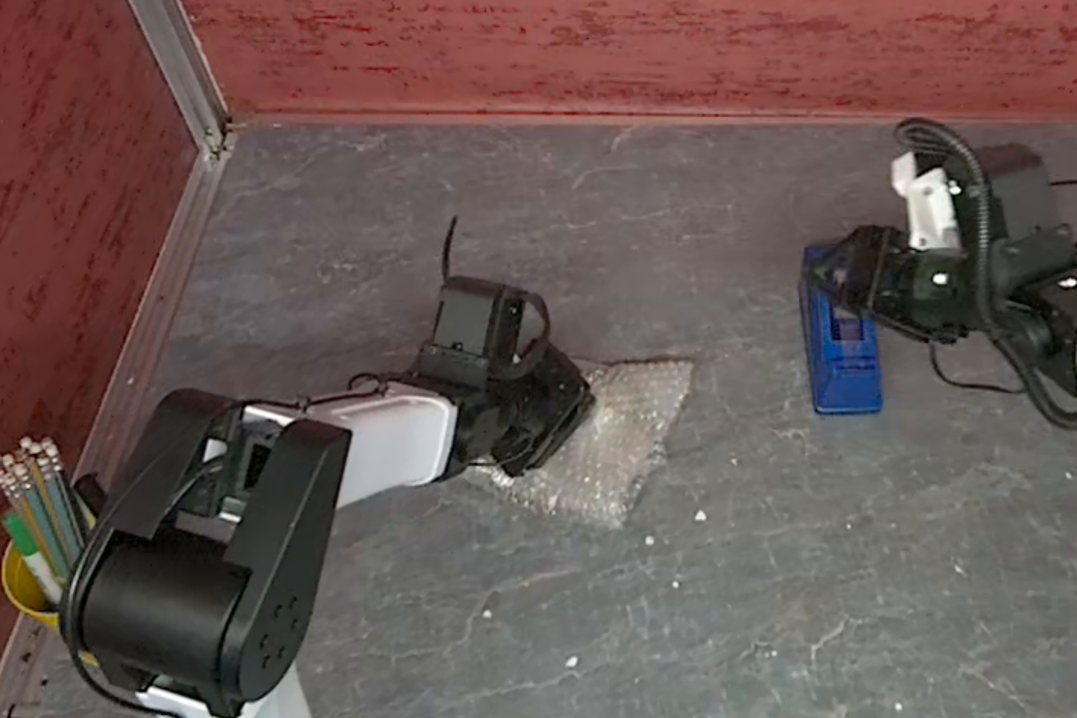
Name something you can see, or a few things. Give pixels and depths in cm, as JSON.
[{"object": "clear bubble wrap sheet", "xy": [597, 472], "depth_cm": 91.3}, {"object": "bundle of pencils", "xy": [44, 521], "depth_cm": 78.6}, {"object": "yellow pencil cup", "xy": [26, 592], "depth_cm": 81.6}]
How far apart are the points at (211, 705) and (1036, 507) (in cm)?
68.5
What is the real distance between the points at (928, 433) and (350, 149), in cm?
68.6
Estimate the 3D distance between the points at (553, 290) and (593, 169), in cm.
16.6
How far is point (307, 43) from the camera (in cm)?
118.9
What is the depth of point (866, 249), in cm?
80.4
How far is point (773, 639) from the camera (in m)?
0.874
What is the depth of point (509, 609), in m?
0.886
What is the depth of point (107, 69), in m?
1.068
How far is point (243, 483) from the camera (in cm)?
54.8
